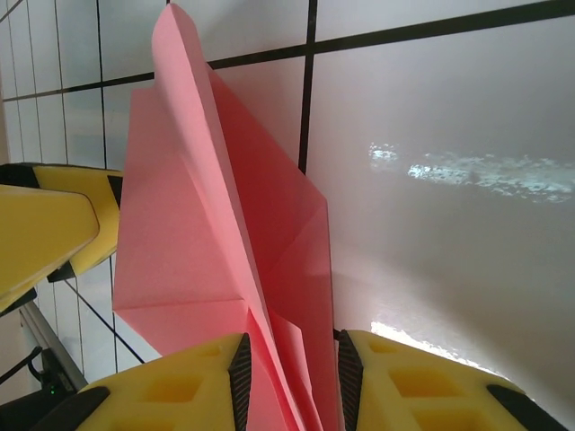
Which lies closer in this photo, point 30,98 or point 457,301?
point 457,301

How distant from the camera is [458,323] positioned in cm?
9.9

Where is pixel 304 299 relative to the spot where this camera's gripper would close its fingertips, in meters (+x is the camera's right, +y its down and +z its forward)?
(0.004, -0.006, 0.033)

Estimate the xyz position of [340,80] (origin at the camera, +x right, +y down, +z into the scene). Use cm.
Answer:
(1.7, -4.6, 11.7)

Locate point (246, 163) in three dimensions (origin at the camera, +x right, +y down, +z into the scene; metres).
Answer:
(-0.016, -0.022, 0.139)

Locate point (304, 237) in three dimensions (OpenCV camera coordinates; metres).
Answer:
(0.006, 0.007, 0.128)

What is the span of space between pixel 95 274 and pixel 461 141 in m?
0.321

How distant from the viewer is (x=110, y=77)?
0.245 meters

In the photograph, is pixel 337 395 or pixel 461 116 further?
pixel 337 395

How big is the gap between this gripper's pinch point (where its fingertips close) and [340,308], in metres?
0.039

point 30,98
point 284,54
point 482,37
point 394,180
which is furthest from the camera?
point 30,98

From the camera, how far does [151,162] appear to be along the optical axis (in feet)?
0.458

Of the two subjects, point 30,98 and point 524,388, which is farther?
point 30,98

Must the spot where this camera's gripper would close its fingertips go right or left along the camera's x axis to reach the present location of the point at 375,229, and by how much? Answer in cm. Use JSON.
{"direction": "right", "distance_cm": 2.6}

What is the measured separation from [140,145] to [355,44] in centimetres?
8.9

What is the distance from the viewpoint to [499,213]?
0.089m

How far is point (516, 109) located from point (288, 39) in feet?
0.267

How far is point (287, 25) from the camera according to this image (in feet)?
0.425

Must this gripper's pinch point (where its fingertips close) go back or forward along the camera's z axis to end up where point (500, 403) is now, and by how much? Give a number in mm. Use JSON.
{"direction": "back", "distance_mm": 36}

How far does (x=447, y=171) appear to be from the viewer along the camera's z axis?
97 mm

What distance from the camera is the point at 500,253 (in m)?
0.090

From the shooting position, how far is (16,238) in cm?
10.5

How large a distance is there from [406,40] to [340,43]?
0.023 m

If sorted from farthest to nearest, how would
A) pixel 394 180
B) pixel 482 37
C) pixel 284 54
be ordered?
pixel 284 54, pixel 394 180, pixel 482 37

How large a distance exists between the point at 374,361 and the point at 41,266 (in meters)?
0.103

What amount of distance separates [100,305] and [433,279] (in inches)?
12.21

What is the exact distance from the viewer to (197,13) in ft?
0.545
